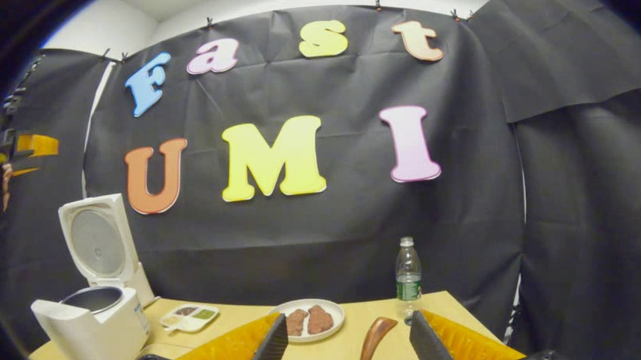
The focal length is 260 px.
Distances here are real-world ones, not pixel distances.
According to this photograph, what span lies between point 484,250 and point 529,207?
0.26 m

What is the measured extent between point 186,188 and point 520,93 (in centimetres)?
125.3

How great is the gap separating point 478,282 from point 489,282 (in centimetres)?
6.1

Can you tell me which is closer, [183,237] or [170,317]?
[170,317]

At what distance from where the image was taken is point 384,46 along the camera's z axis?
829mm

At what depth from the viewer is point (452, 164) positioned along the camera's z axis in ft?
2.48

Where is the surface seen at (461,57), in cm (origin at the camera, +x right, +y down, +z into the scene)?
(54.0, -60.7, 77.8)

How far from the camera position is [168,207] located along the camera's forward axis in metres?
0.78

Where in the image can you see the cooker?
(95, 322)

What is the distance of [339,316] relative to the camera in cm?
50.8

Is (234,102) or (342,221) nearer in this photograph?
(342,221)

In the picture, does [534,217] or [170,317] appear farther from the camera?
[534,217]

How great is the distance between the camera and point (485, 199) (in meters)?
0.73

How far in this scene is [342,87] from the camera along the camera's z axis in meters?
0.83

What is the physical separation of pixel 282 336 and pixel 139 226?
36.77 inches

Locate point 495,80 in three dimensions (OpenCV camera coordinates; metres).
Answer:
(0.681, -0.508, 0.752)

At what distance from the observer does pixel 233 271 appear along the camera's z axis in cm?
75.3

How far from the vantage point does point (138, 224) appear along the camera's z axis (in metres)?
0.76
